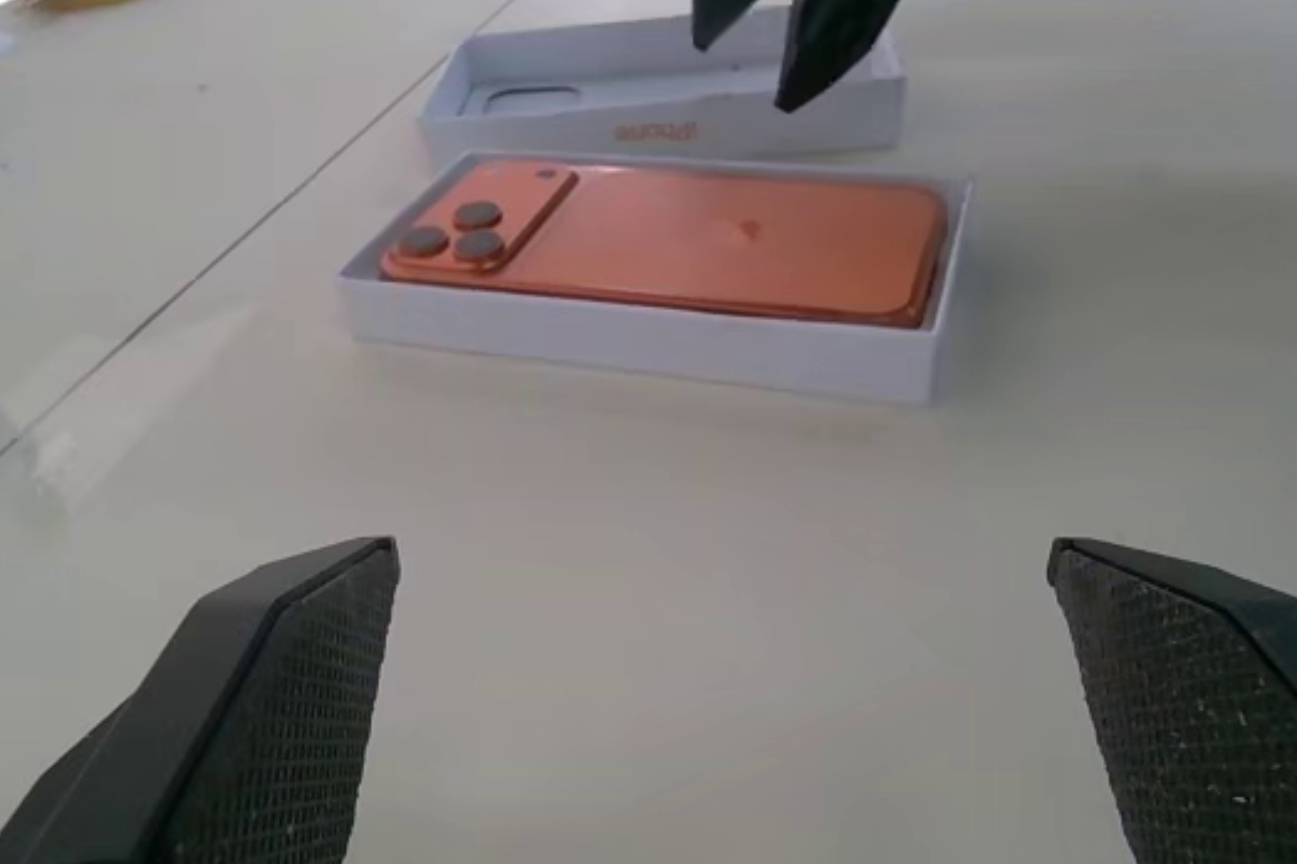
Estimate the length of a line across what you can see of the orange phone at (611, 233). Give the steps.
Actual size ≈ 15.7 cm
Edges: (414, 219), (935, 257)
Size in the image = √((935 − 414)² + (257 − 219)²) = 522 px
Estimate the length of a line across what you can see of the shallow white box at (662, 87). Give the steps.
Actual size ≈ 18.9 cm
Edges: (428, 100), (902, 74)
Size in the image = √((902 − 428)² + (100 − 74)²) = 475 px
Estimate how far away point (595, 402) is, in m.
0.263
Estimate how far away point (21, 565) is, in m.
0.242
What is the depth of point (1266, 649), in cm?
7.0
